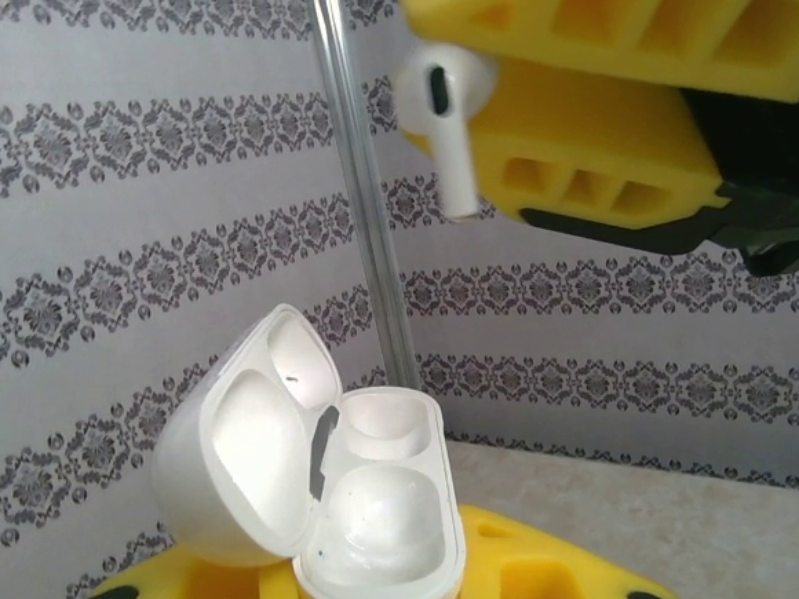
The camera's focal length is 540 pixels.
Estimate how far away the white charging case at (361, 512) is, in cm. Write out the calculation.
True size ≈ 3.9 cm
Endpoints: (196, 387), (459, 586)
Apparent size = √((459 - 196)² + (586 - 387)²) = 330 px
Depth = focal length × true size / apparent size = 540 × 3.9 / 330 = 6.4 cm
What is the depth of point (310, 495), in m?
0.074
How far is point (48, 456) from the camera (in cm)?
46.5
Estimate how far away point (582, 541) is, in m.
0.545
